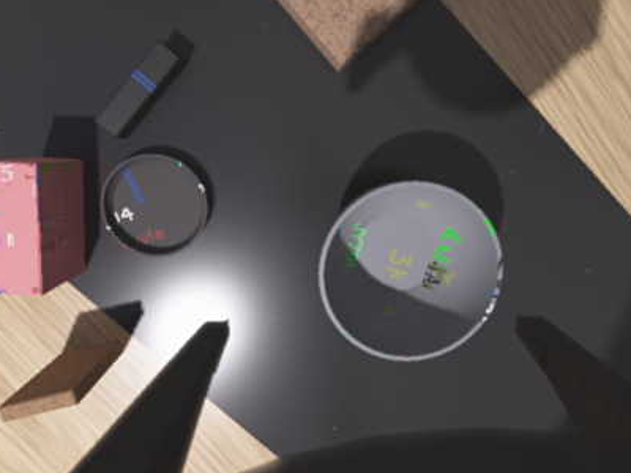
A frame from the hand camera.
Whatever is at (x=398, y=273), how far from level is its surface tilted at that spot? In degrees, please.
0 degrees
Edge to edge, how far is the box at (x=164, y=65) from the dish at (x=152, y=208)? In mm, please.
11 millimetres
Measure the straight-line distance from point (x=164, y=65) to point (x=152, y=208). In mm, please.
78 millimetres
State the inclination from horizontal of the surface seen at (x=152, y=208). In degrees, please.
0 degrees
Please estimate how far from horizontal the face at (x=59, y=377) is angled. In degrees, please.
90 degrees
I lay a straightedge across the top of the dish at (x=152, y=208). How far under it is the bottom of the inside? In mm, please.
6 millimetres
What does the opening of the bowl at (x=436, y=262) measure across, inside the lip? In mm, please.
86 millimetres
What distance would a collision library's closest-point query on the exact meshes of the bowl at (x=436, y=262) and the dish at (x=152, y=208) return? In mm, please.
68 millimetres
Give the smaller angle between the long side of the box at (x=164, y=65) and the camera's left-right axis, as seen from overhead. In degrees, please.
49 degrees
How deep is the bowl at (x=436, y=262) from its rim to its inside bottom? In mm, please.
41 millimetres
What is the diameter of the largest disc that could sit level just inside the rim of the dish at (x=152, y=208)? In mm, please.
54 millimetres
